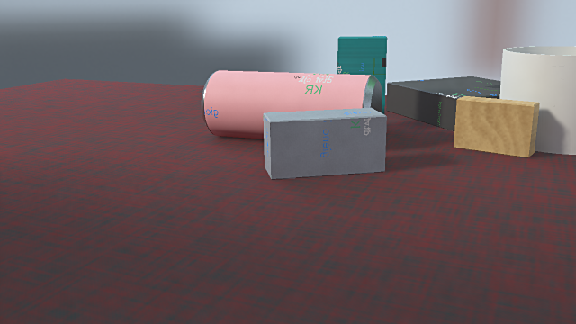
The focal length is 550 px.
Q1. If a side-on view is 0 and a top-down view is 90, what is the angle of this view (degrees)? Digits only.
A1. 16

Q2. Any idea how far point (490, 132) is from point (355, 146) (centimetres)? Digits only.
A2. 11

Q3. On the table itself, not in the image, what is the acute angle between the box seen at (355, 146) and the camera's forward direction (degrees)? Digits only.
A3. 80

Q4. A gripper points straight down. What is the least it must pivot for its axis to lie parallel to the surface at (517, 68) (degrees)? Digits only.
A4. 1

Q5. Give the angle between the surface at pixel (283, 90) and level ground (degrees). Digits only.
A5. 52

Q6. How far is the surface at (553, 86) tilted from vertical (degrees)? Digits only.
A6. 2

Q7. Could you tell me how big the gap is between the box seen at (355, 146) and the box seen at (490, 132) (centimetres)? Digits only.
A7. 7

